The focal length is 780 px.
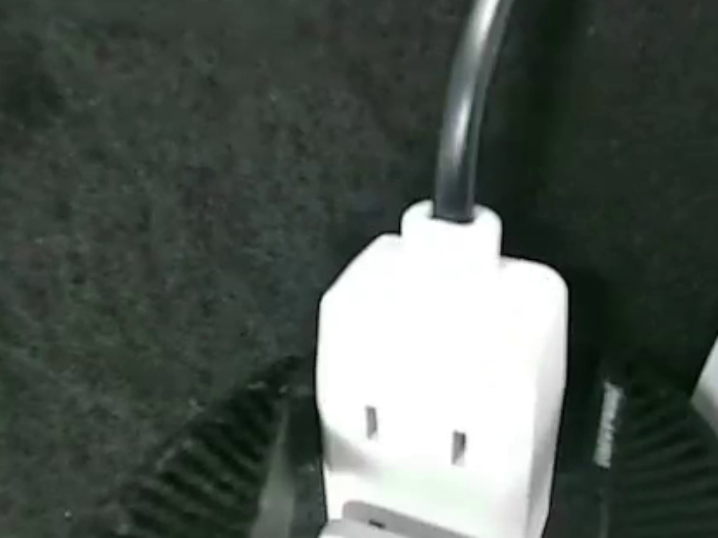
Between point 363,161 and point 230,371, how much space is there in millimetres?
42

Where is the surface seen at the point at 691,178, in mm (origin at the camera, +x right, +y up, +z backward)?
(46, 13, -106)

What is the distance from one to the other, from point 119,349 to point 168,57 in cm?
4.8

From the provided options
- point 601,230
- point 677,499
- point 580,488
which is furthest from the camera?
point 580,488

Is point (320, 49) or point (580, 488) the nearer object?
point (320, 49)

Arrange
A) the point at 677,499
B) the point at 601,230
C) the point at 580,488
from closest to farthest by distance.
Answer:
the point at 677,499 < the point at 601,230 < the point at 580,488

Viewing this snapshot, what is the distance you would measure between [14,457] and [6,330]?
2.6 centimetres

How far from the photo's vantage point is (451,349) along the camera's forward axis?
0.097 meters

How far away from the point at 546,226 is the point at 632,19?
0.030m

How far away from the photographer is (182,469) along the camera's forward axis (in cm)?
10.0

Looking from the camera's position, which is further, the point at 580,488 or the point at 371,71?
the point at 580,488

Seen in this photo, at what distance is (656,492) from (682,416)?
15 mm

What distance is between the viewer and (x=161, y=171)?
106 mm

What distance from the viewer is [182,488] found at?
9.7 centimetres

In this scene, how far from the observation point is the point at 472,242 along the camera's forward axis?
0.096 meters

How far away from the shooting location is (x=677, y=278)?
0.372 ft

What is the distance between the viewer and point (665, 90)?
101 millimetres

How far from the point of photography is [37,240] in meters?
0.114

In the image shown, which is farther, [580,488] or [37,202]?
[580,488]

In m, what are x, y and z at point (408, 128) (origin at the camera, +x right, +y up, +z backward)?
(0.007, 0.019, -0.103)

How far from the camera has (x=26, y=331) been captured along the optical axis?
0.407 ft

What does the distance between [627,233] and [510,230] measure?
0.017m

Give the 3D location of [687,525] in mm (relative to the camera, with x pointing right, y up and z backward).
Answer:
(37, -29, -88)
